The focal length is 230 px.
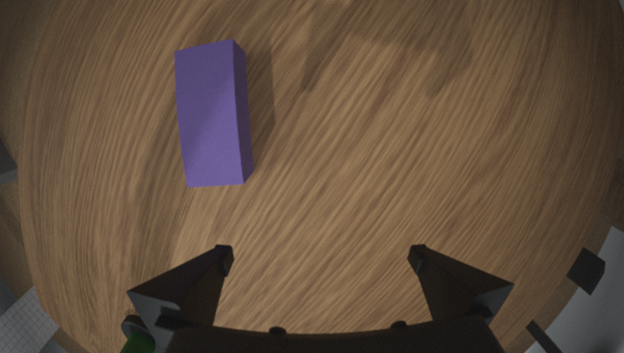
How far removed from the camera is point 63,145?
6.89 inches

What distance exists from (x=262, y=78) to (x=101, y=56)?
0.195 metres

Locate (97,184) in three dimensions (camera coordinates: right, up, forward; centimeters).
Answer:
(-25.0, -0.9, 19.2)

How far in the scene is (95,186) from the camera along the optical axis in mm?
193

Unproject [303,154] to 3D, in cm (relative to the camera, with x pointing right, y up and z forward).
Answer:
(-0.8, 1.9, 19.8)

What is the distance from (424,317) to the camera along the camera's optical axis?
267 mm

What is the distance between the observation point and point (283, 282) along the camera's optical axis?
23.2cm

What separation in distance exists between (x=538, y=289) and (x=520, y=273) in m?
0.152

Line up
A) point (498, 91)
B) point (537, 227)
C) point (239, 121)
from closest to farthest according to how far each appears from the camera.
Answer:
point (239, 121), point (498, 91), point (537, 227)

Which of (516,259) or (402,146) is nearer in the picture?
(402,146)

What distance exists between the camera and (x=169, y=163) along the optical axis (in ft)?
0.633

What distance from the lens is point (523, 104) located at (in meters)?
0.195

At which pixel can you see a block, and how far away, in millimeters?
(214, 114), 146 millimeters

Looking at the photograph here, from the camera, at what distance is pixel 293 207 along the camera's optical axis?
0.210m

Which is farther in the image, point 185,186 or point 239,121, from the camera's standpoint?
point 185,186

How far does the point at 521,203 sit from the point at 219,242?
0.380 metres

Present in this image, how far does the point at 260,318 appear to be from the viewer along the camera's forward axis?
247 mm

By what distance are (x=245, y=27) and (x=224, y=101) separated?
0.079 m
